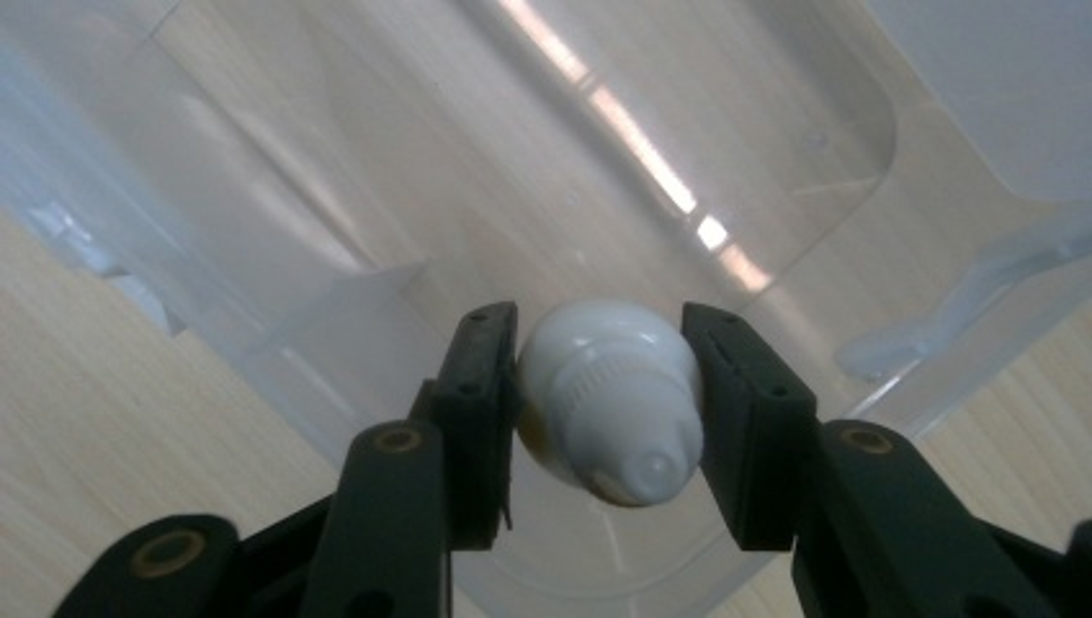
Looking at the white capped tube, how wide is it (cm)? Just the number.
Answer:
2.7
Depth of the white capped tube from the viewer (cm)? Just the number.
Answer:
7.6
